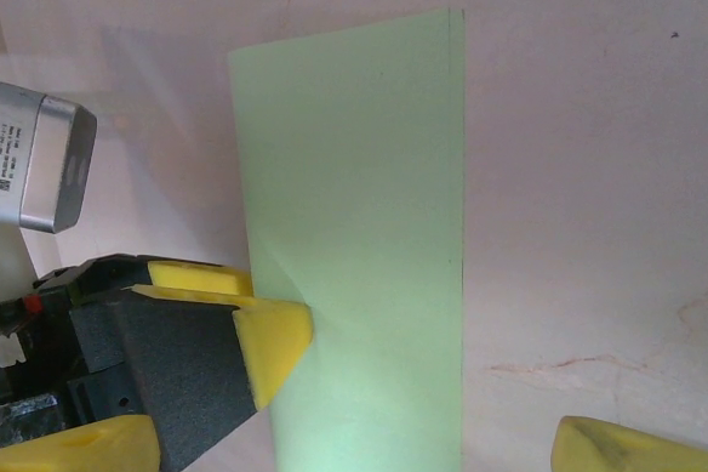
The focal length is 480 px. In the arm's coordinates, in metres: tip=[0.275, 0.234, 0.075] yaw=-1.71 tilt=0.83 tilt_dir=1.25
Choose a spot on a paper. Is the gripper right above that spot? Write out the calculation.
Paper: pixel (376, 222)
Spot straight below the gripper: (520, 340)
Gap right in the picture ≈ -0.057 m
Gap up in the picture ≈ 0.024 m
Picture right, in the arm's axes = (cos(yaw), sin(yaw)) = (cos(-1.71), sin(-1.71)) = (-0.139, -0.990)
Picture up, in the arm's axes = (-sin(yaw), cos(yaw)) = (0.990, -0.139)
Move = gap right * picture right + gap up * picture up = -0.057 * (-0.139, -0.990) + 0.024 * (0.990, -0.139) = (0.032, 0.053) m
Goal = tip + move = (0.275, 0.234) + (0.032, 0.053) = (0.307, 0.287) m
Length of the move = sqrt(0.032^2 + 0.053^2) = 0.062 m
Lined up (within 0.02 m)? 0.062 >= 0.02, so no
